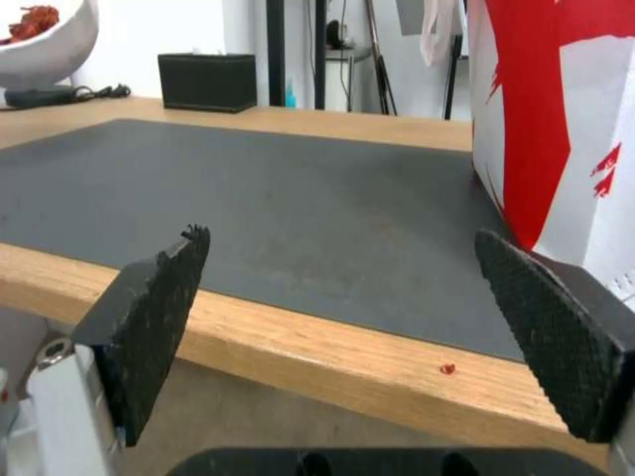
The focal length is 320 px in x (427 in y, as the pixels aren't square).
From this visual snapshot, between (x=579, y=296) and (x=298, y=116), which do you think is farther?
(x=298, y=116)

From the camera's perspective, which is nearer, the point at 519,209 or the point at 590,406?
the point at 590,406

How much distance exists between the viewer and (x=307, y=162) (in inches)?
19.11

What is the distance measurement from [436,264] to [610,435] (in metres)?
0.207

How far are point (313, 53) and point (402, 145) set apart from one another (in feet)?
3.949

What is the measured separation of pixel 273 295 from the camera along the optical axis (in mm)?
246

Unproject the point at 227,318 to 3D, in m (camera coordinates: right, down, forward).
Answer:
(-0.064, 0.044, 0.229)

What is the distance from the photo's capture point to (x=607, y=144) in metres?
0.185

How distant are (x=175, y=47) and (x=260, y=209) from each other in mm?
727

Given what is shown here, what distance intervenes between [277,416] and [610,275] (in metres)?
1.081

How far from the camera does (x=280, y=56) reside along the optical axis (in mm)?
957

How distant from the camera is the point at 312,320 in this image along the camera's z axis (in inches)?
8.99

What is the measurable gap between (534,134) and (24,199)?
1.664ft

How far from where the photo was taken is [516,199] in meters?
0.251

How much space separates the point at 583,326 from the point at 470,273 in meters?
0.201

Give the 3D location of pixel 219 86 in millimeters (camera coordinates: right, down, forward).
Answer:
(-232, -262, 751)

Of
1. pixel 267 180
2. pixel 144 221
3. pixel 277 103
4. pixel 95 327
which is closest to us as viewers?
pixel 95 327

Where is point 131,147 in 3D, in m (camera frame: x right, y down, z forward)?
(-0.311, -0.111, 0.534)

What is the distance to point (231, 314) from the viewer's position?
0.231 meters

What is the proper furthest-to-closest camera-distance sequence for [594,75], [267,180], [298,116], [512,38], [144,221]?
[298,116], [267,180], [144,221], [512,38], [594,75]

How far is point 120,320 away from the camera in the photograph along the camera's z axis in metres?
0.077

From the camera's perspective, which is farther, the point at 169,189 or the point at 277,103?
the point at 277,103

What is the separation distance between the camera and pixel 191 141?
22.09 inches
